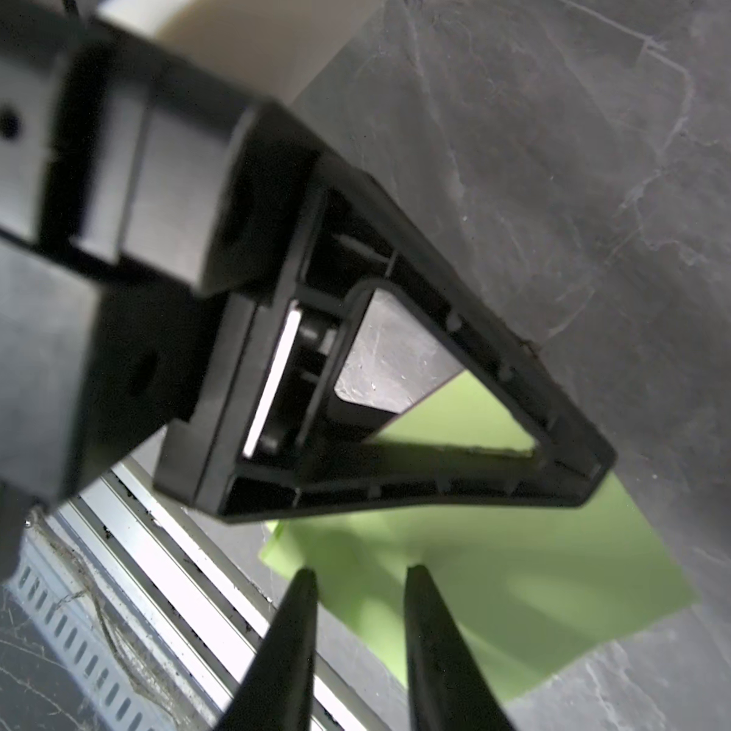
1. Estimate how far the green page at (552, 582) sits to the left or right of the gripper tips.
Right 0.048 m.
